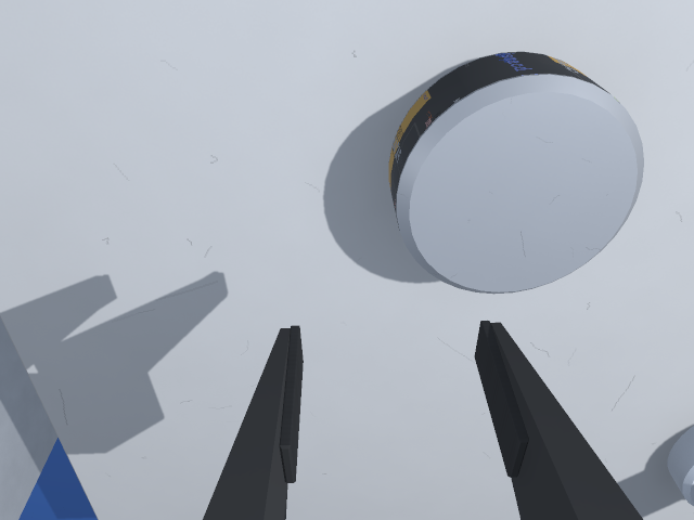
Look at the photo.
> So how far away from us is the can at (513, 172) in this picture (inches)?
The can at (513, 172) sits 7.0 in from the camera.
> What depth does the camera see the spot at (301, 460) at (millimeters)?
The z-distance from the camera to the spot at (301, 460) is 321 mm.
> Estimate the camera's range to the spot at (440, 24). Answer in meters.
Along the camera's viewing axis, the spot at (440, 24) is 0.183 m out.
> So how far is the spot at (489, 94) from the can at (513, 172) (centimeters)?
The real-world distance between the spot at (489, 94) and the can at (513, 172) is approximately 2.8 cm.
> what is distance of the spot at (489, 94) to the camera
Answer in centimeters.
The spot at (489, 94) appears at a camera distance of 16.4 cm.
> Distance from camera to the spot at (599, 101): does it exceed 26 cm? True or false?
false
